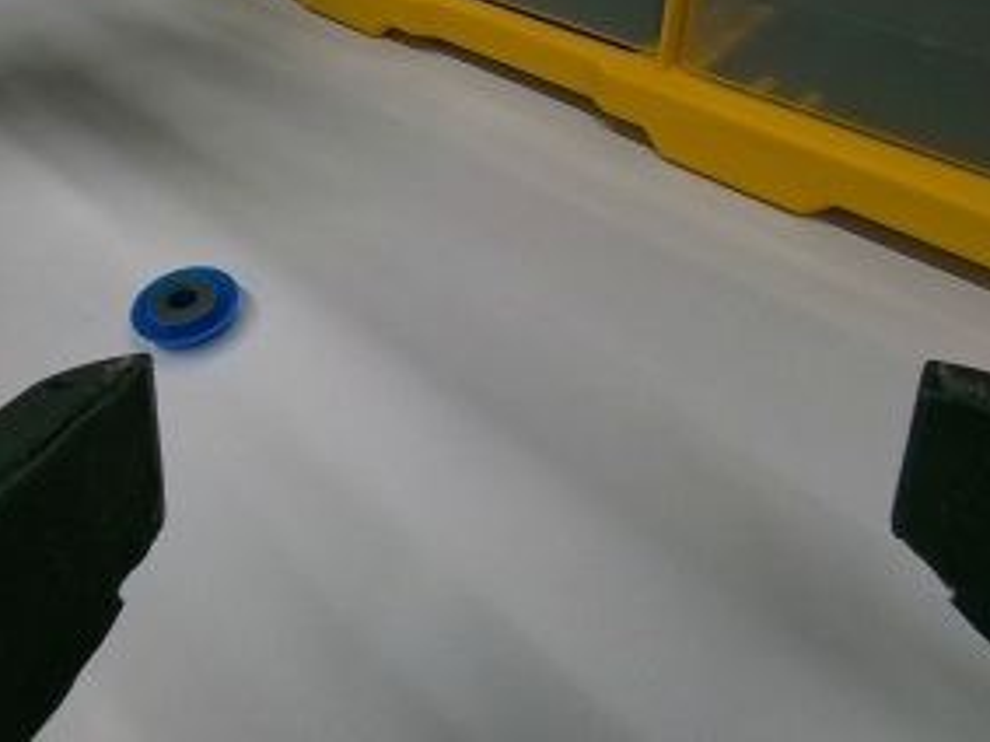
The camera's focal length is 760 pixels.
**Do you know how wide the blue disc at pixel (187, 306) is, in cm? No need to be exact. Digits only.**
3

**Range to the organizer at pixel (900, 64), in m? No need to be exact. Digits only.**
0.20

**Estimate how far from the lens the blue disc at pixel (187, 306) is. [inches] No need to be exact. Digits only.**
8

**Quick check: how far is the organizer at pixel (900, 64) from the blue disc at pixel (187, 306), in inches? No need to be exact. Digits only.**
8

